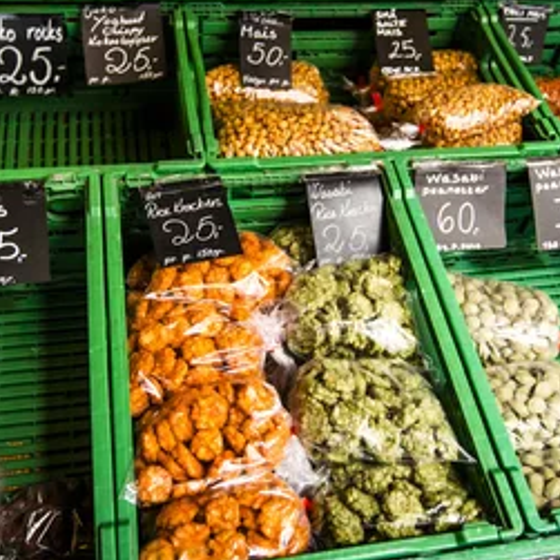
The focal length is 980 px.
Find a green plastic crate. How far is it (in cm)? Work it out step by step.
Location: (445, 364)
Opposite edges: (105, 181), (454, 547)
Apparent size = √((454 - 105)² + (547 - 181)²) = 506 px
Physical size ≈ 59.0 cm
Depth = focal length · physical size / apparent size = 980 · 59.0 / 506 = 114.3 cm
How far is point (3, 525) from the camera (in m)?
0.998
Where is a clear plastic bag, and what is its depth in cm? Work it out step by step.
Location: (228, 527)
Opposite edges: (141, 549), (304, 509)
Apparent size = √((304 - 141)² + (549 - 509)²) = 168 px
Physical size ≈ 16.0 cm
Depth = focal length · physical size / apparent size = 980 · 16.0 / 168 = 93.3 cm
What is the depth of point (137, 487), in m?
0.950
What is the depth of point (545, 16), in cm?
156.3
